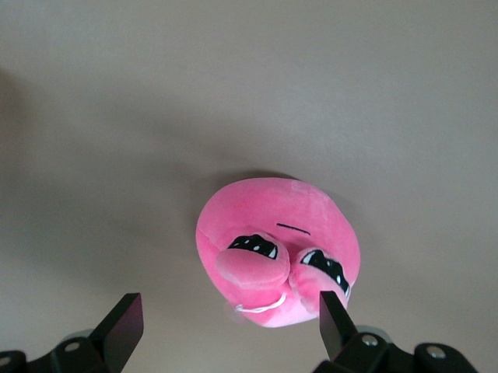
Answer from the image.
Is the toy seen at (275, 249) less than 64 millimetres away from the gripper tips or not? No.
